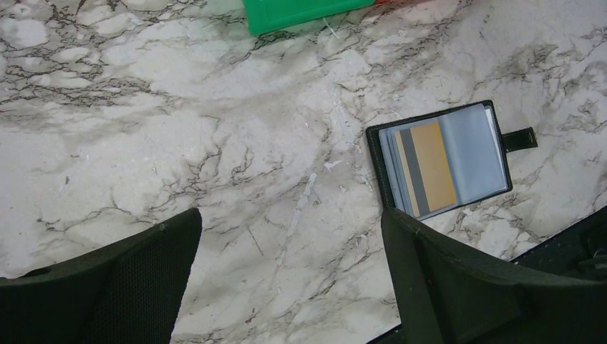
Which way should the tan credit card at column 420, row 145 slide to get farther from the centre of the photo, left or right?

right

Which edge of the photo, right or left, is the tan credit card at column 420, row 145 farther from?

left

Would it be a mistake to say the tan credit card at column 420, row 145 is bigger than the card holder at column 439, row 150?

yes

